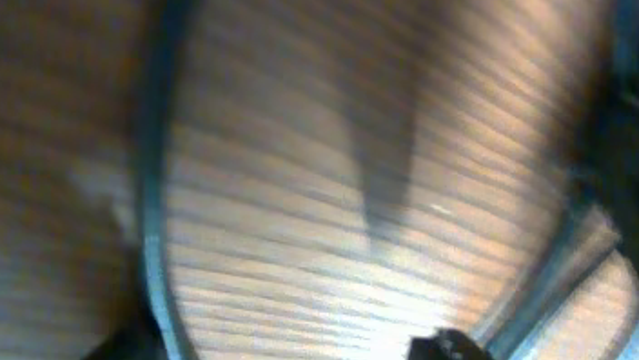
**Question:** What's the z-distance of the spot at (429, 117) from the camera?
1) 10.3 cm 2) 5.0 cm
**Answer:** 1) 10.3 cm

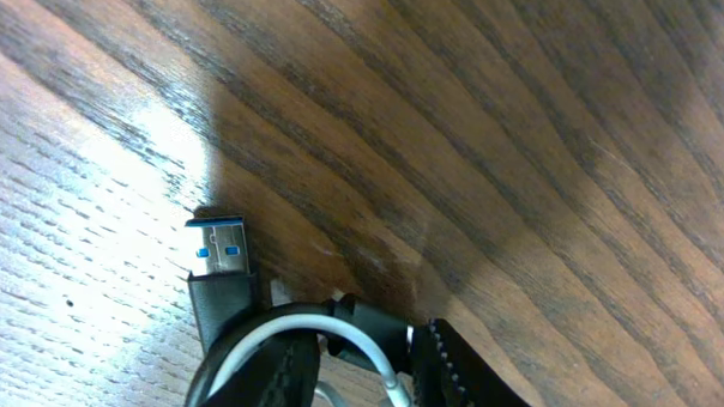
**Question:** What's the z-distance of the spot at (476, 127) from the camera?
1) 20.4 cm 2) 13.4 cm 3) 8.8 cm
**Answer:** 3) 8.8 cm

